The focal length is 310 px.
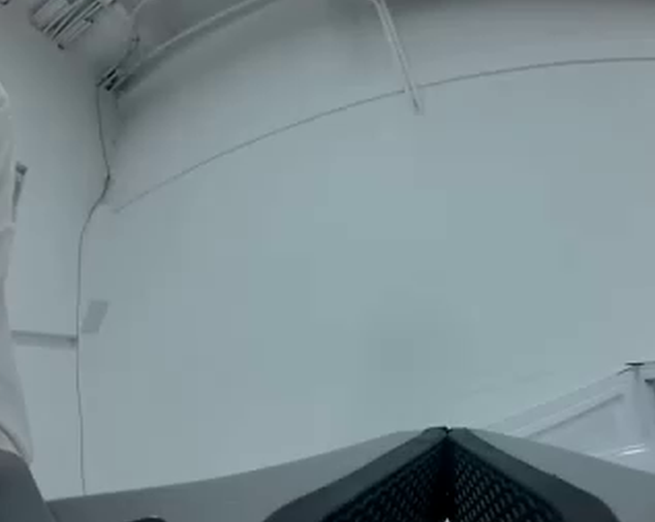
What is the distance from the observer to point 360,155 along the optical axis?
117.5 centimetres

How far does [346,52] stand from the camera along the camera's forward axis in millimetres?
1328

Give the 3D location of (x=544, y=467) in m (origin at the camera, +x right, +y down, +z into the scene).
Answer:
(0.053, 0.056, 0.059)

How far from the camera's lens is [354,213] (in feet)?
3.717

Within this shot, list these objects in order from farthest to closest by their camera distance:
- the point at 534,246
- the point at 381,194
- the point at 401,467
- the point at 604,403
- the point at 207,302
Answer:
1. the point at 207,302
2. the point at 381,194
3. the point at 534,246
4. the point at 604,403
5. the point at 401,467

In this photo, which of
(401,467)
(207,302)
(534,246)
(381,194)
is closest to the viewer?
(401,467)

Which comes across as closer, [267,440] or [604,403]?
[604,403]

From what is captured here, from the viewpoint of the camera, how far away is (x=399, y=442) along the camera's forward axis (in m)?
0.092

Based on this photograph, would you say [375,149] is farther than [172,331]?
No

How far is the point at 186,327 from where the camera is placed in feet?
4.496

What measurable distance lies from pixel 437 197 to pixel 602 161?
0.641 meters

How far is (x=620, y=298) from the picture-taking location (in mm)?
700

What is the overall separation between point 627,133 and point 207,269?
1.778 m

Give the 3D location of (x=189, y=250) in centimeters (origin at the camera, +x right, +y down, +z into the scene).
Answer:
(-60.9, -4.7, 143.3)

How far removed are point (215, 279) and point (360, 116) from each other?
869mm

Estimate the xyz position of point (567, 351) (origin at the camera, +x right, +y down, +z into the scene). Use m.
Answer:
(0.725, 0.292, 0.752)

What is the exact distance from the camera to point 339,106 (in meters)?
1.266

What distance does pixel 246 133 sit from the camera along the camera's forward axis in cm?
143.0

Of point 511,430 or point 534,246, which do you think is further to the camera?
point 534,246

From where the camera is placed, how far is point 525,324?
82.3 centimetres

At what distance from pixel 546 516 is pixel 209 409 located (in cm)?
144.5

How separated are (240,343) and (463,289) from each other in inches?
33.70

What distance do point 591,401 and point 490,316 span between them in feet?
1.805
